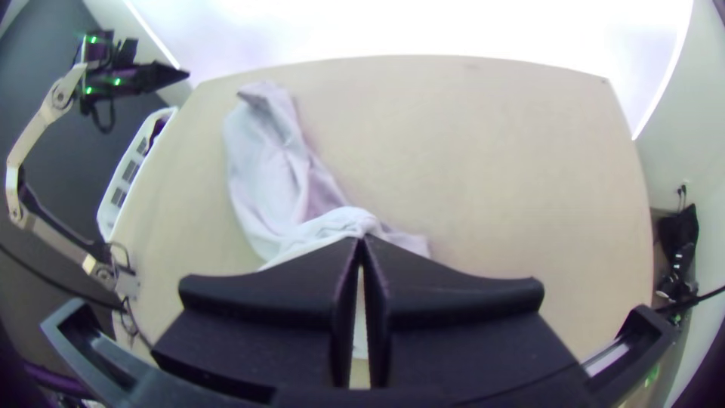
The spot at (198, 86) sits 0.780 m from the camera.
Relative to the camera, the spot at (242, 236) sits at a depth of 0.372 m.
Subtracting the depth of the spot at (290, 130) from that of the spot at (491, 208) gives -0.130 m.
